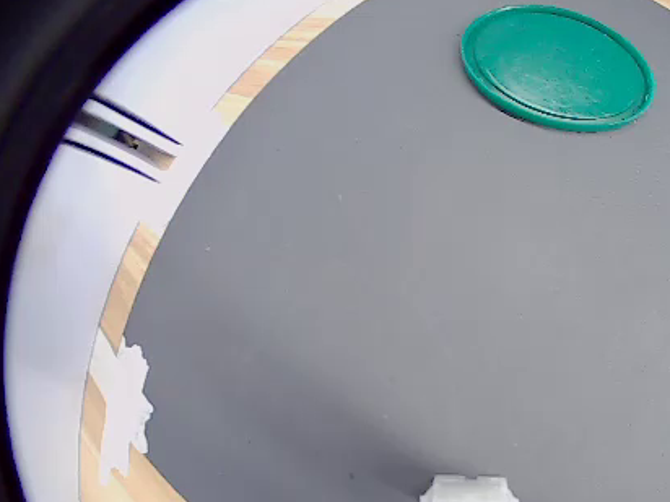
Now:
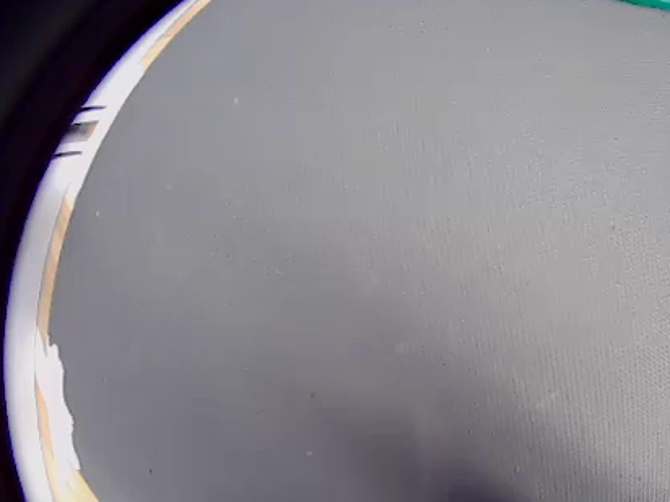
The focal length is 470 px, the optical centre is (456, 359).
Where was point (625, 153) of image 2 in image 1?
[566, 250]
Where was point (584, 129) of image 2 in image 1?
[544, 238]
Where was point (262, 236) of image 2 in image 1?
[366, 290]
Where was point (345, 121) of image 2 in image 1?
[416, 228]
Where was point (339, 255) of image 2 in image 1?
[413, 305]
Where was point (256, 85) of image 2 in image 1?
[353, 188]
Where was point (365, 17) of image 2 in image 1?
[422, 150]
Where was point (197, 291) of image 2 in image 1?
[317, 318]
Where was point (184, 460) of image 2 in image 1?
[287, 429]
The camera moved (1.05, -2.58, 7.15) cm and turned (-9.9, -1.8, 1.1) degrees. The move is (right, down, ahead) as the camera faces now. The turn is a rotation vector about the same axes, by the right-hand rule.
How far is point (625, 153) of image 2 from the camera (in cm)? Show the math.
Match in image 1: (566, 250)
Lens distortion: too large to triangulate
Depth: about 6.9 cm
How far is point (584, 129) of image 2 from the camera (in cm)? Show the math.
Match in image 1: (544, 238)
Lens distortion: too large to triangulate
Depth: about 6.9 cm
